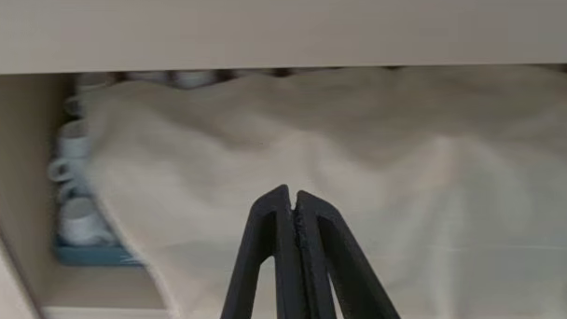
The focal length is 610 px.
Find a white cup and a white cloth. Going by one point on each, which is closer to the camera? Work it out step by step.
White cup: pixel (84, 231), depth ≈ 92.3 cm
White cloth: pixel (445, 152), depth ≈ 77.4 cm
Depths: 77.4 < 92.3
Closer to the camera: white cloth
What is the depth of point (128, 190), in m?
0.86
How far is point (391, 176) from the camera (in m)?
0.79
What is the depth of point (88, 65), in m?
0.61
